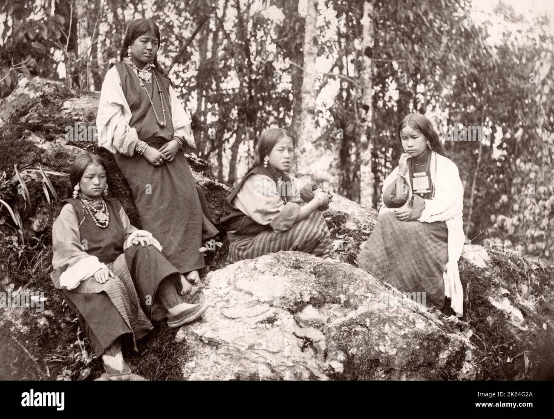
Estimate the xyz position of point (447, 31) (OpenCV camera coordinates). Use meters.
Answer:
(1.54, -1.60, 5.52)

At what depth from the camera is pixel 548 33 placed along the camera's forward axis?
193 inches

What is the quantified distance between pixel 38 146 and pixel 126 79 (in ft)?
2.96

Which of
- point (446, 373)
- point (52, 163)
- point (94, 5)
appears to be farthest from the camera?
point (94, 5)

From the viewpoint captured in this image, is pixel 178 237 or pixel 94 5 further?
pixel 94 5

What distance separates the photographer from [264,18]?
5.62 meters

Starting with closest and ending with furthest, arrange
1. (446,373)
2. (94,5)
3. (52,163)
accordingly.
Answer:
(446,373)
(52,163)
(94,5)

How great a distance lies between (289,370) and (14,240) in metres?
2.12

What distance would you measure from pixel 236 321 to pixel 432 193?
1653mm

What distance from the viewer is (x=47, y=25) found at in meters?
5.17

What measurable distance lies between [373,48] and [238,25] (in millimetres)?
1276

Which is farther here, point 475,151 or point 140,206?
point 475,151

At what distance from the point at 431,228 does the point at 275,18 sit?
2560 millimetres

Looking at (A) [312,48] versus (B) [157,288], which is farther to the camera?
(A) [312,48]

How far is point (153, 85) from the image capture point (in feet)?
14.3

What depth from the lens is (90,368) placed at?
376 centimetres

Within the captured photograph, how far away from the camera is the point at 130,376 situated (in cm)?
362

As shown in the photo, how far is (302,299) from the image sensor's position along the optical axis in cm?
383

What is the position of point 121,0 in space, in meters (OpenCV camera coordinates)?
(-1.33, -1.79, 5.25)

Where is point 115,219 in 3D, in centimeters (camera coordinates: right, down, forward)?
(-103, 6, 391)

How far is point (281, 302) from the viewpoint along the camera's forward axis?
12.5ft

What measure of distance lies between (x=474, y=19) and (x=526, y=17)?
0.47m

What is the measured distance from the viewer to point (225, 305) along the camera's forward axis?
3803mm
